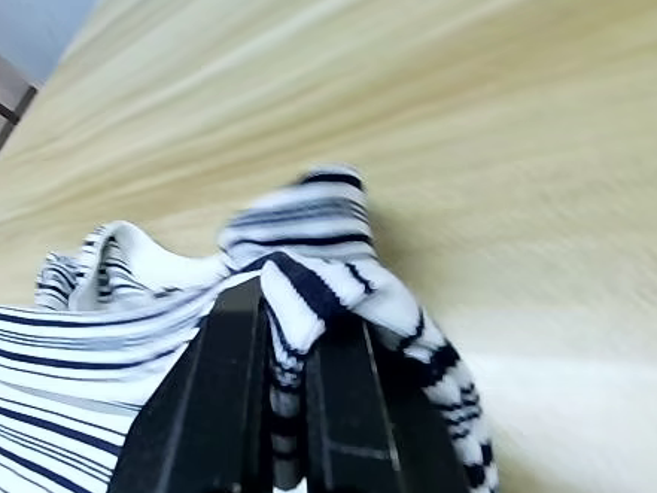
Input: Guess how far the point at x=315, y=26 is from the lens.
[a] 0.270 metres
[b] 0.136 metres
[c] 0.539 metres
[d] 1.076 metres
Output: a
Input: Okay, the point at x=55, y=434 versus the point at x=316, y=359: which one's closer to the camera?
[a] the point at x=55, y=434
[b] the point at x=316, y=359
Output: b
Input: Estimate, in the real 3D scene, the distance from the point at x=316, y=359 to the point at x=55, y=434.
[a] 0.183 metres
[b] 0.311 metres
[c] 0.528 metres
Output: a
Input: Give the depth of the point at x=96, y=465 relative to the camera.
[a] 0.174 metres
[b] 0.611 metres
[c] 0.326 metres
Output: a
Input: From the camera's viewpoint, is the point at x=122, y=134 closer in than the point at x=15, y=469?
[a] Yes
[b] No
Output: b
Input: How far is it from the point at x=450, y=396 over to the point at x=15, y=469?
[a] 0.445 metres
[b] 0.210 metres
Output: b
